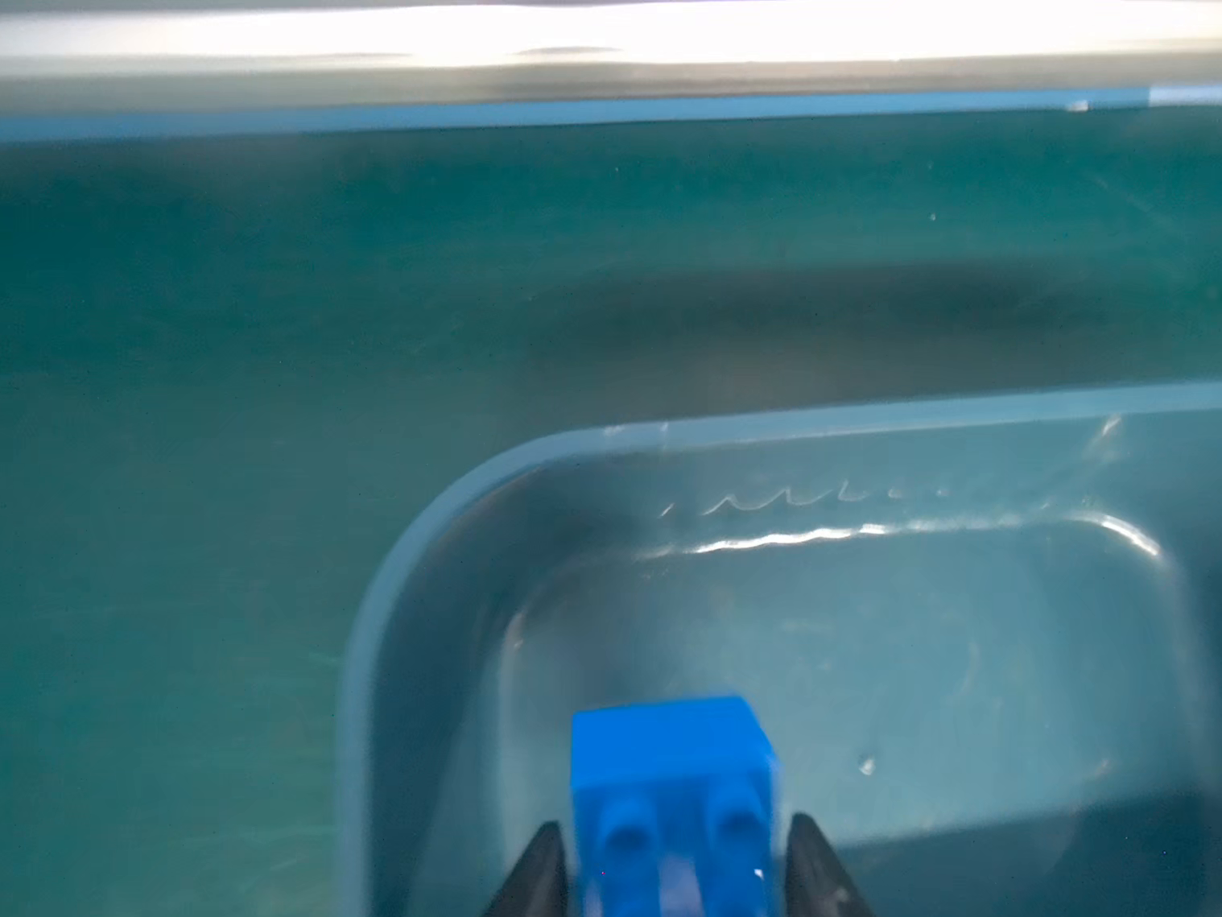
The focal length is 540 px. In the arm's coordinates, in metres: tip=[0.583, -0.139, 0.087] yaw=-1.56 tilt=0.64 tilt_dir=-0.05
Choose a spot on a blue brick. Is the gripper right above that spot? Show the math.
Blue brick: at (671, 778)
Spot straight below the gripper: (667, 839)
Offset right in the image ~ -0.001 m
Offset up in the image ~ 0.014 m
Image right, in the arm's axes = (cos(yaw), sin(yaw)) = (cos(-1.56), sin(-1.56)) = (0.011, -1.000)
Image up, in the arm's axes = (-sin(yaw), cos(yaw)) = (1.000, 0.011)
Move = offset right * image right + offset up * image up = -0.001 * (0.011, -1.000) + 0.014 * (1.000, 0.011) = (0.014, 0.001) m
Goal = tip + move = (0.583, -0.139) + (0.014, 0.001) = (0.597, -0.138) m
Distance to move = sqrt(0.014**2 + 0.001**2) = 0.014 m
Lined up (within 0.02 m)? 0.014 < 0.02, so yes
